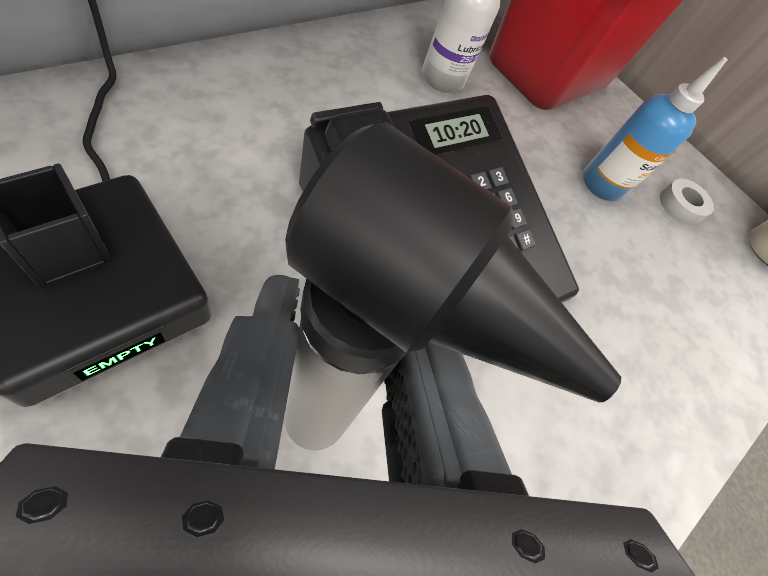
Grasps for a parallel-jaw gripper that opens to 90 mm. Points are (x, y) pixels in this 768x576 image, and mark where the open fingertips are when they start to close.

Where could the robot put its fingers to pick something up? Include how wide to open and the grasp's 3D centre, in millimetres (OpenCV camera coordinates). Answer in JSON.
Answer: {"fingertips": [[658, 181], [708, 228]], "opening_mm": 76, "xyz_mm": [348, -97, 518]}

